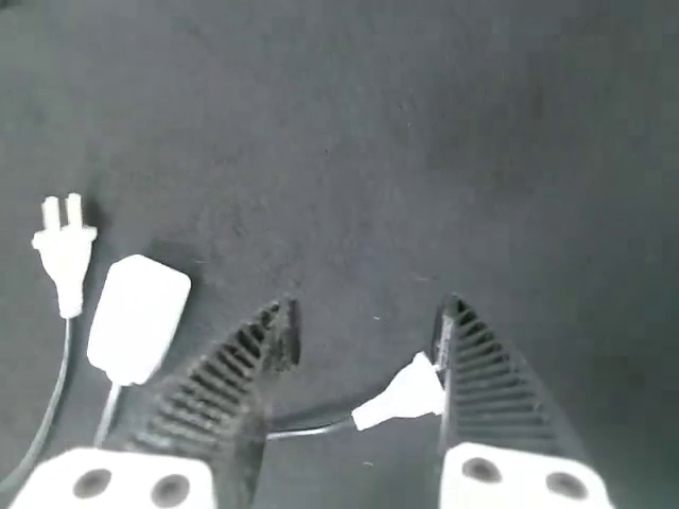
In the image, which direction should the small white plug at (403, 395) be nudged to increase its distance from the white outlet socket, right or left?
right

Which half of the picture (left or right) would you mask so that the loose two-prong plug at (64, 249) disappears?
left

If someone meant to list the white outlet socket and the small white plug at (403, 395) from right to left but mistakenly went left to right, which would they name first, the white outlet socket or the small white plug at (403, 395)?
the white outlet socket

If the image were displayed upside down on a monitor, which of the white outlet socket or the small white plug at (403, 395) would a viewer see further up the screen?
the small white plug

